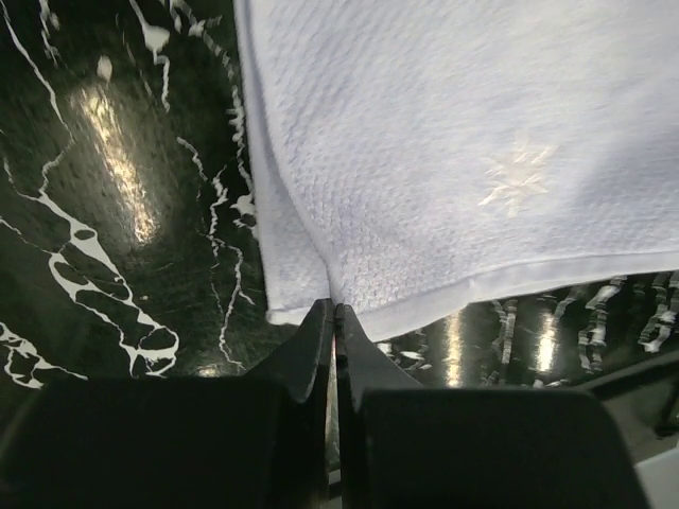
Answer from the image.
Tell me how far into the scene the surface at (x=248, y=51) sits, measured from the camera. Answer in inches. 6.0 inches
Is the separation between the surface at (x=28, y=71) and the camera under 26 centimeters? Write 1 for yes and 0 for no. 1
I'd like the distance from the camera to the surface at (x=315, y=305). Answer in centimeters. 13.4 centimeters
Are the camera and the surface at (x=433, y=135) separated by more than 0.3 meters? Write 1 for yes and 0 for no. 0
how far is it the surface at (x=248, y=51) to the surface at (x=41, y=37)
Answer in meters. 0.067 meters
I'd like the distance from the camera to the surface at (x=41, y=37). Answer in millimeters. 136 millimeters
